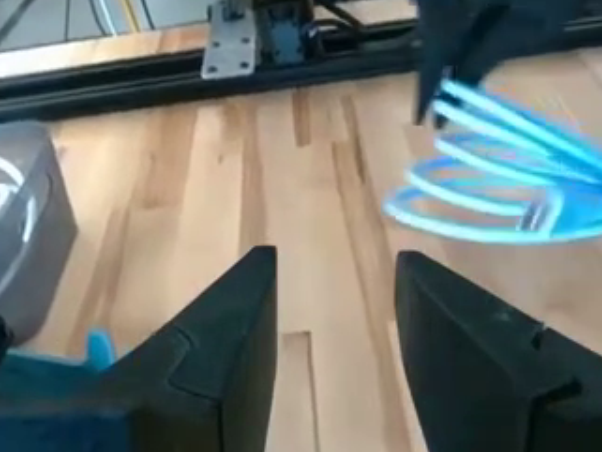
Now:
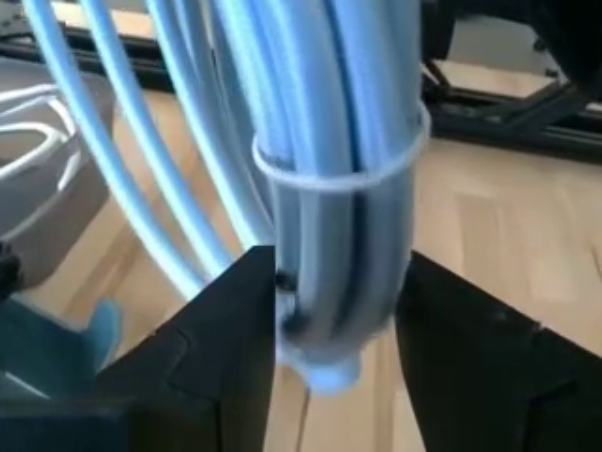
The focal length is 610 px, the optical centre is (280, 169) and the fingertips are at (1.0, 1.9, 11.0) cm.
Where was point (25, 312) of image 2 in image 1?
[25, 361]
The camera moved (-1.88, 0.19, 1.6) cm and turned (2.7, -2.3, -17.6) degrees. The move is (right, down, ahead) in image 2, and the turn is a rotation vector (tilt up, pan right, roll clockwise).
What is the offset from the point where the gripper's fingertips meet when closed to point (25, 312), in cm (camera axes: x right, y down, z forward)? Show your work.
Same point in image 1: (25, 361)
Lens distortion: small
With the camera's turn undone = (25, 361) rotated by (-2.7, 2.3, 17.6) degrees = (0, 306)
Shift in x = 0 - 25 = -25 px
Pixels from centre = 0 - 280 = -280 px
Depth = (focal length * move right - pixels from centre * move ahead) / shift = (610 * (-1.88) - (-280) * 1.6) / (-25) = (-1146.8 - (-448)) / (-25) = -698.8 / (-25) = 28.0 cm
Right of the camera ~ -11.9 cm
Down from the camera ~ 6.6 cm
From the fingertips = (right, down, depth) - fingertips = (-11.9, 6.6, 28.0) - (1.0, 1.9, 11.0) = (-12.9, 4.7, 17.0) cm
Between the fingers? no
